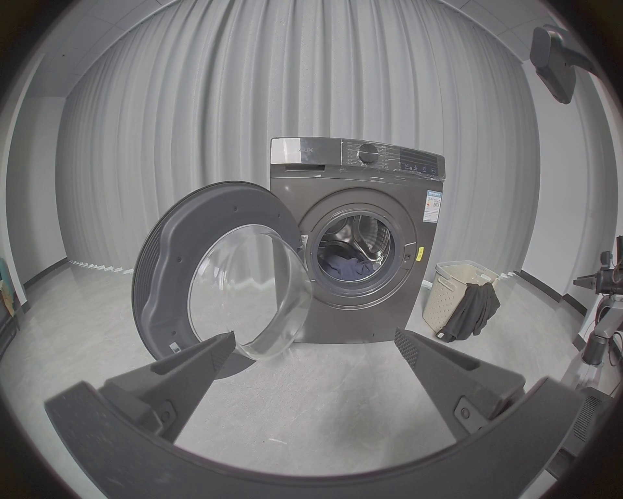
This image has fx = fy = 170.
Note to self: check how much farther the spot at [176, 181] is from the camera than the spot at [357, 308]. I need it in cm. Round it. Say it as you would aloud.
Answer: twenty-nine centimetres
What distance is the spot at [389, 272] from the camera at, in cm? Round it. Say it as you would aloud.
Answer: fifty-nine centimetres
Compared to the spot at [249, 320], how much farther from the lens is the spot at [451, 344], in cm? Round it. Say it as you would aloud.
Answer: twenty-six centimetres
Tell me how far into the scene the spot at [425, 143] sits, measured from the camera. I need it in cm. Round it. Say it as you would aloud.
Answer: ninety centimetres
